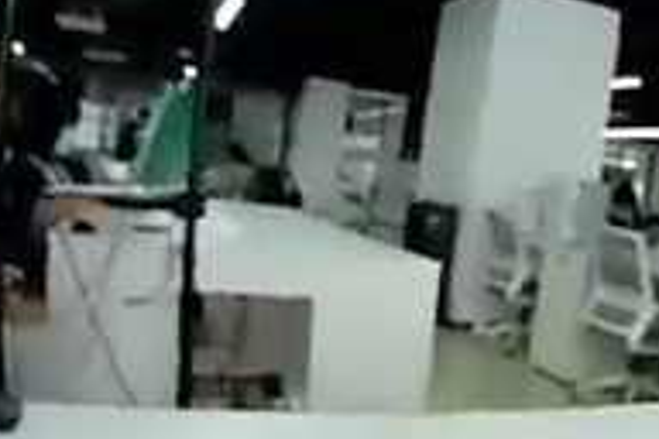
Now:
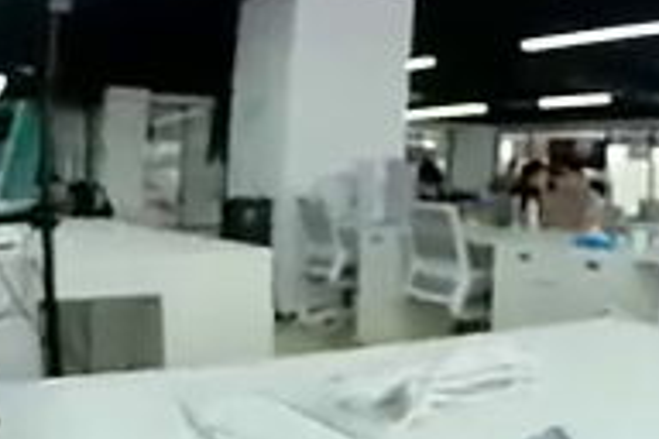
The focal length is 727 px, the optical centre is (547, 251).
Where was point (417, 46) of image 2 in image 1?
[622, 64]
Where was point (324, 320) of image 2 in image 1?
[499, 335]
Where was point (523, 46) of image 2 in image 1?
out of view
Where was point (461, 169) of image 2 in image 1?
[658, 194]
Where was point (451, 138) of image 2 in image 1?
[651, 160]
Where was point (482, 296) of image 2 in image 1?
out of view
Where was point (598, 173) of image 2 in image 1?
out of view
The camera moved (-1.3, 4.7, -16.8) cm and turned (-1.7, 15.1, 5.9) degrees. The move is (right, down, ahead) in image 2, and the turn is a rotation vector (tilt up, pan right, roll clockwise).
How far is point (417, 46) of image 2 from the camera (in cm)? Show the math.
In image 1: (622, 64)
Lens distortion: too large to triangulate
Depth ≈ 561.7 cm
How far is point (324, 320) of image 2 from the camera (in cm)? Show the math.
In image 1: (499, 335)
Lens distortion: too large to triangulate
Depth ≈ 459.5 cm
